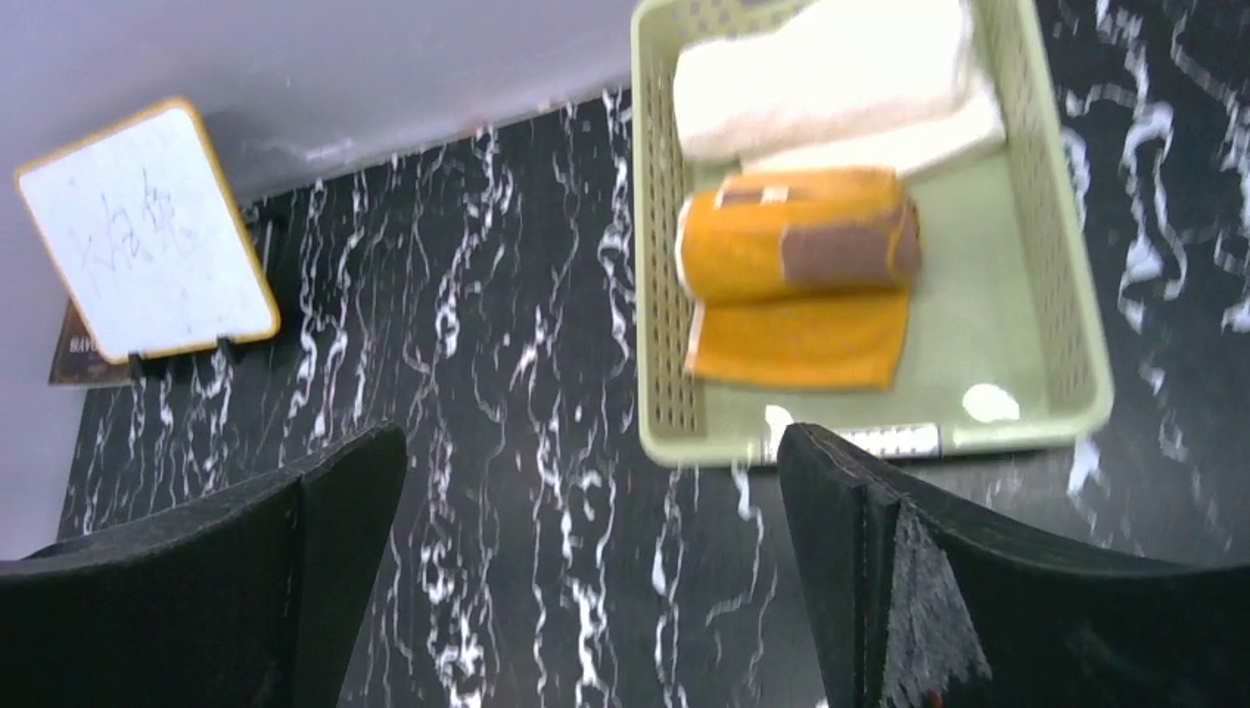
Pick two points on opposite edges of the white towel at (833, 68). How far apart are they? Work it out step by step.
True span: about 16.5 cm
Opposite edges: (674, 100), (972, 41)
Apparent span = sqrt((972 - 674)^2 + (100 - 41)^2) = 304 px
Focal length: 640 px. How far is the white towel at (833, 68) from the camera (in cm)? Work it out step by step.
Distance = focal length * true span / apparent span = 640 * 16.5 / 304 = 34.7 cm
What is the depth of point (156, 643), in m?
0.07
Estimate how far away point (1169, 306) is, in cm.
31.8
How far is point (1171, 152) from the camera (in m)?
0.33
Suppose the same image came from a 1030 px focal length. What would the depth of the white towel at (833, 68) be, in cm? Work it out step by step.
Distance = focal length * true span / apparent span = 1030 * 16.5 / 304 = 55.9 cm
